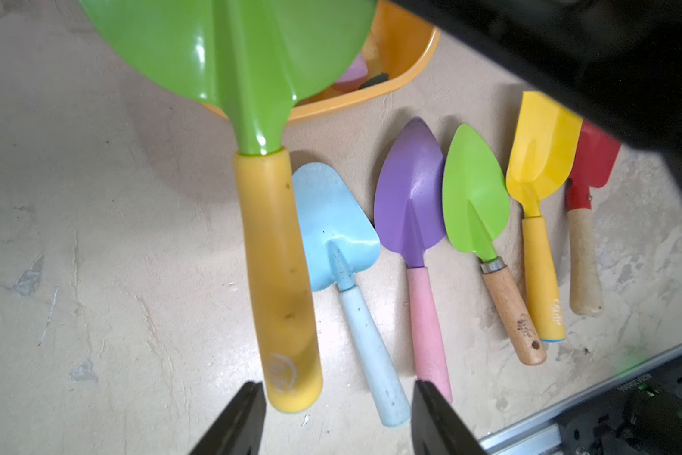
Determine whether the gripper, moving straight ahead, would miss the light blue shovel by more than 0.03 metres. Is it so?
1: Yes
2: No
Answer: 2
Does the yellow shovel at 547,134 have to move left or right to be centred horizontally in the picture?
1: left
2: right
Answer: 1
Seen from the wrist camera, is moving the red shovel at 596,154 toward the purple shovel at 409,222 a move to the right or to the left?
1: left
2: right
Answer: 1
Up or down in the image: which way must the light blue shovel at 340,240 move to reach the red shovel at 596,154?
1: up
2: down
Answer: 1
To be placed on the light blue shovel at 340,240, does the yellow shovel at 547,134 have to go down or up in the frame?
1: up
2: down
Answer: 2
